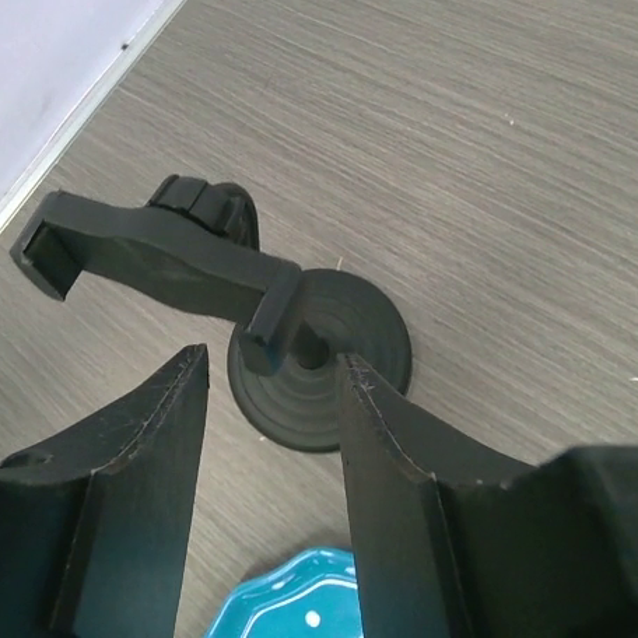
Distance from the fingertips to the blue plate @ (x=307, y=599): 201 millimetres.
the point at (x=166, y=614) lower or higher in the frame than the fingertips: Lower.
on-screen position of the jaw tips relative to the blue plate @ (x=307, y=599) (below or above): Above.
